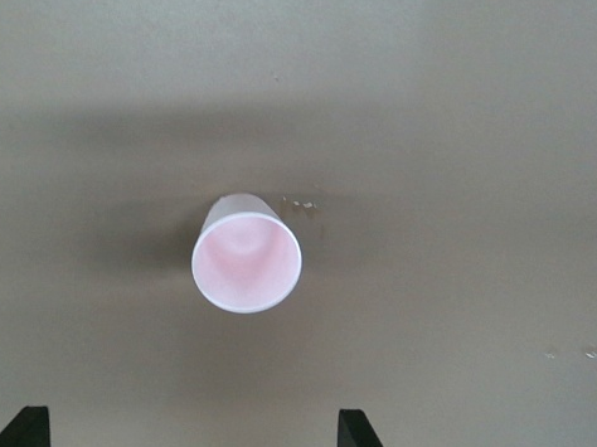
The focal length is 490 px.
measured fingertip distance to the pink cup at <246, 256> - 25.4 cm.
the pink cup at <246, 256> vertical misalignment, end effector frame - Up by 2.3 cm.
